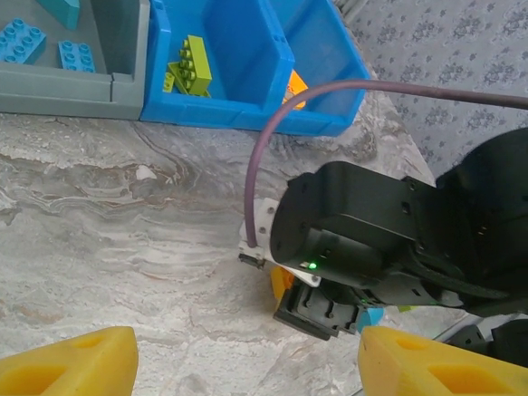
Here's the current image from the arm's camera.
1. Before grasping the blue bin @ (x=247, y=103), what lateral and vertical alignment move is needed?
0 millimetres right and 6 millimetres up, roughly.
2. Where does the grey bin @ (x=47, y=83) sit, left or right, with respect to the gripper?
It's left for the grey bin @ (x=47, y=83).
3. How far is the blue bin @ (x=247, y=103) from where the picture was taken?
I'd say 422 millimetres.
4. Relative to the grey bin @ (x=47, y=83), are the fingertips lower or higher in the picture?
In the picture, the fingertips appear lower than the grey bin @ (x=47, y=83).
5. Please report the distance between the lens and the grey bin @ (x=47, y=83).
I'd say 303 millimetres.
